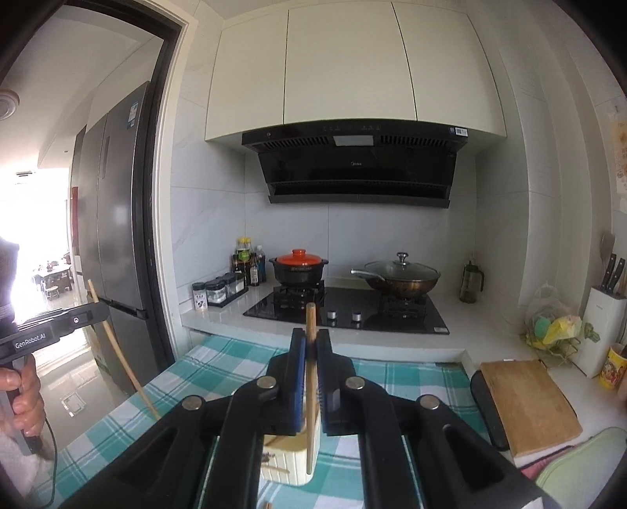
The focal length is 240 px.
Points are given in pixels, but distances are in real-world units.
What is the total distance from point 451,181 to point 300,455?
1.10m

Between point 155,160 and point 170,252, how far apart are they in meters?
0.35

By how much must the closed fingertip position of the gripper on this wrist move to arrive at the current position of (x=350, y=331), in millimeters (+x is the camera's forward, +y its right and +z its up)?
(637, 134, -163)

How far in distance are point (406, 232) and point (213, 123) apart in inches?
41.41

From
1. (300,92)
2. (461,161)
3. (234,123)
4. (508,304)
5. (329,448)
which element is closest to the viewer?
(329,448)

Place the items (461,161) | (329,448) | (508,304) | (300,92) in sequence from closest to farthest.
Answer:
(329,448) < (508,304) < (300,92) < (461,161)

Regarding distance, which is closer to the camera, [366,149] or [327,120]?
[327,120]

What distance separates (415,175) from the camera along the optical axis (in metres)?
0.92

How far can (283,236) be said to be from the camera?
1.30 meters

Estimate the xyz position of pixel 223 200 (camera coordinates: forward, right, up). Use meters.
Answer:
(1.111, -0.423, 0.348)

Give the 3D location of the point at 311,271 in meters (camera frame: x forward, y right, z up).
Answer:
(0.967, 0.009, -0.002)

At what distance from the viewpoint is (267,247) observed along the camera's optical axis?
1.33 metres

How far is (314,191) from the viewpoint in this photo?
3.653 feet

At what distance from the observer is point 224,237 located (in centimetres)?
115.1

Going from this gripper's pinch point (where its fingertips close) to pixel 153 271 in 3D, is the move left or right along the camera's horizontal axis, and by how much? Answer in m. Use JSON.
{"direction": "left", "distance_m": 0.581}

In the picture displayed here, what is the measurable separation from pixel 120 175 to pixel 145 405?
0.93 metres

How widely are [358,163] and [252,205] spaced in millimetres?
645

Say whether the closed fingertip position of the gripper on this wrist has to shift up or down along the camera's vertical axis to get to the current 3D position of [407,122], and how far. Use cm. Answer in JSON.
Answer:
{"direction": "up", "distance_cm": 56.6}

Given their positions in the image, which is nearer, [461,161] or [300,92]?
[300,92]

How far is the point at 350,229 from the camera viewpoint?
1.20 meters

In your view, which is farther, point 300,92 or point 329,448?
point 300,92

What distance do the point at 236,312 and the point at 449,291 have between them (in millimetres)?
1042

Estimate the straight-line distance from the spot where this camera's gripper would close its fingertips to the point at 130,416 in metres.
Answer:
0.59

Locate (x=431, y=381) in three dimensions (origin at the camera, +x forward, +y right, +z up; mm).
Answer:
(557, 340, -307)

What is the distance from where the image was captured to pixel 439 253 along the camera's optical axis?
3.582ft

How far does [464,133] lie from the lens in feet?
2.07

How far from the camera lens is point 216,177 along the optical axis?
1028 mm
